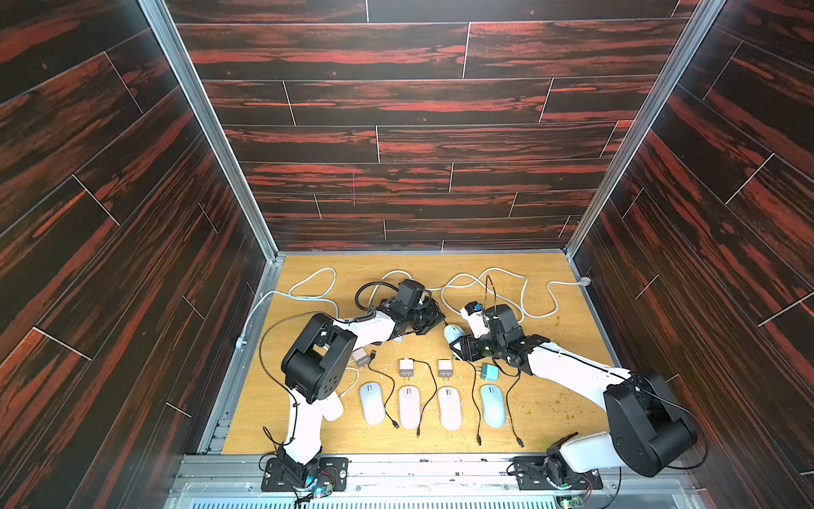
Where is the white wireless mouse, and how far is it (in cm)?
(338, 407), 85.0 cm
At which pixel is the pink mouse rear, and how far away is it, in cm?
(451, 415), 83.4 cm
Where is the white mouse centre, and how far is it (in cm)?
(371, 393), 84.7 cm
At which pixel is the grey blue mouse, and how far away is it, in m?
(494, 411), 0.833 m
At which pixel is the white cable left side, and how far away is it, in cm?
(241, 342), 101.2 cm
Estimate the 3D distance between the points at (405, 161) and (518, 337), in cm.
60.7
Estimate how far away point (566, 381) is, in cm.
55.7
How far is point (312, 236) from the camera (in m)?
1.19
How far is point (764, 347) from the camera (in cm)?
58.0
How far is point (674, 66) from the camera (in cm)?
74.9
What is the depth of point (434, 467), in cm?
77.5
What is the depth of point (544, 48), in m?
0.73
